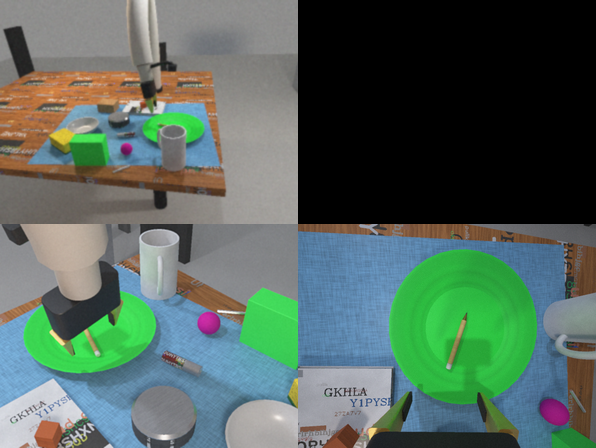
Q1. From where this photo was taken, how far away is the mug at <573, 324> in inches? Tell me briefly.
A1. 7.5 inches.

Q2. How far does the pen at <457, 342> lie from the point of view of this shot in inches? Tell me briefly.
A2. The camera is 7.9 inches from the pen at <457, 342>.

Q3. Camera-to-cube at <342, 439> range in inches? Tell me briefly.
A3. The depth is 6.2 inches.

Q4. Next, the distance between the ball at <554, 411> and the cube at <342, 439>. Answer in inches. Tell me briefly.
A4. Estimated: 11.8 inches.

Q5. How far is the plate at <484, 334> from the pen at <457, 342> in inches? Tell me briefly.
A5. They're about 2.0 inches apart.

